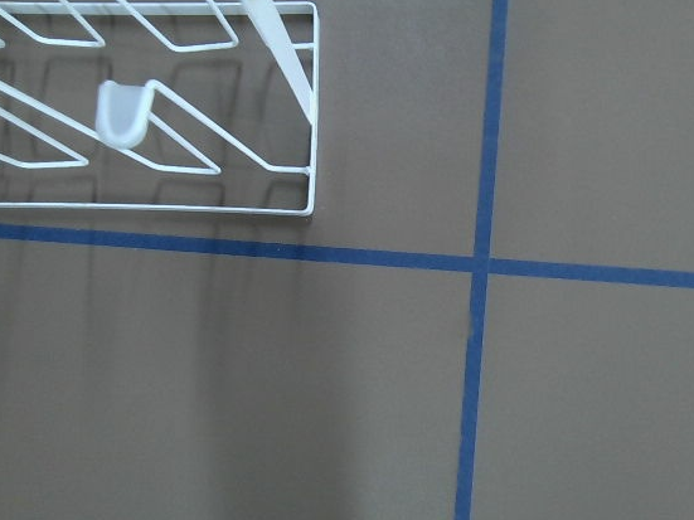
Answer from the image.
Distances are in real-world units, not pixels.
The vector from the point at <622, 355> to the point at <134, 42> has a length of 36.7 cm.
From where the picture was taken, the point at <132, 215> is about 38.0 cm away.
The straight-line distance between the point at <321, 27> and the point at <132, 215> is 17.1 cm.
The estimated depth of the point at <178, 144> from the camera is 37.9 cm.
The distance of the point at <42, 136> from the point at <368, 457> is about 29.3 cm.
